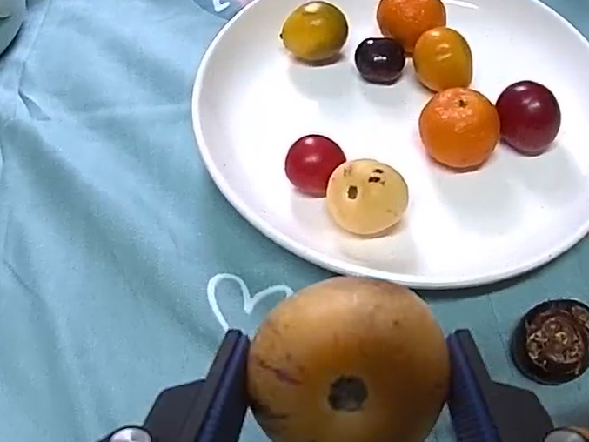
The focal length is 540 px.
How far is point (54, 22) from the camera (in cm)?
38.8
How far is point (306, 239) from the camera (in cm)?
25.7
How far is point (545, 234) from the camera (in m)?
0.26
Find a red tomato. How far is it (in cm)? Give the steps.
Pixel: (309, 165)
Edges: (297, 188), (327, 137)
Span in pixels = sqrt((327 - 297)^2 + (188 - 137)^2) = 59 px
True span: about 3.0 cm
Distance from the camera = focal length * true span / span in pixels = 540 * 3.0 / 59 = 27.5 cm
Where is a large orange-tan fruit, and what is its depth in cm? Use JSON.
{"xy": [347, 361], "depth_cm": 10.3}
